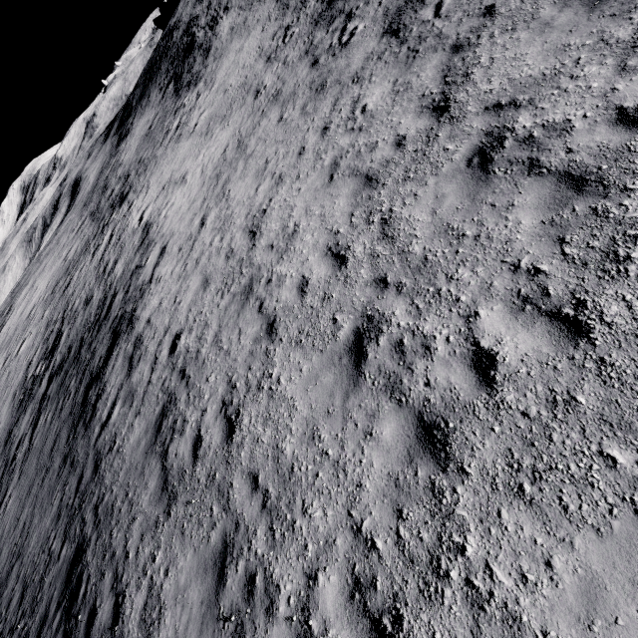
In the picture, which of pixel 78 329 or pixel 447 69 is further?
pixel 78 329

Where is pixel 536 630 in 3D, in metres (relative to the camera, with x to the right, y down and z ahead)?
(1.94, 2.78, 2.84)

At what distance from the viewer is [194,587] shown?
5.26m

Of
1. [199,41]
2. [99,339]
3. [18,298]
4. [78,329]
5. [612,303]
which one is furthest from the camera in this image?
[18,298]

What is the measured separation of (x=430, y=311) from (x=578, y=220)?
2.22m

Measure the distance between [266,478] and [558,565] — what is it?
12.8 feet

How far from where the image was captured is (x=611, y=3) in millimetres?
5664

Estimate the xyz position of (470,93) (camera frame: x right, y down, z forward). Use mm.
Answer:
(3222, -4816, 6805)

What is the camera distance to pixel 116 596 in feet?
21.0

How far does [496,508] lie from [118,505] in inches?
329

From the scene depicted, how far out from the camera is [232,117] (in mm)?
17875

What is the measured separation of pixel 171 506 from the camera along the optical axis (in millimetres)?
6477

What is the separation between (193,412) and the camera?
7.41m

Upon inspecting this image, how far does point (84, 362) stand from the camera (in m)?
14.0

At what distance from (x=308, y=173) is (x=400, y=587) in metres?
9.45

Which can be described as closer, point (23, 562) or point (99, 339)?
point (23, 562)

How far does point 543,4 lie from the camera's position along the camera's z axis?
6.73 meters

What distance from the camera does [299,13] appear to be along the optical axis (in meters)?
19.0

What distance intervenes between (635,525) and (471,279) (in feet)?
10.4

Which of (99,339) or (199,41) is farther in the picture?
(199,41)

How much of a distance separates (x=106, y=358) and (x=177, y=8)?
69171 millimetres

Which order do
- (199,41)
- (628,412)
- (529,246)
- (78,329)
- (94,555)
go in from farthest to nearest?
(199,41), (78,329), (94,555), (529,246), (628,412)

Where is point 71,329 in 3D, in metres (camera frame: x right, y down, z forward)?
(-13.87, 0.59, 17.86)
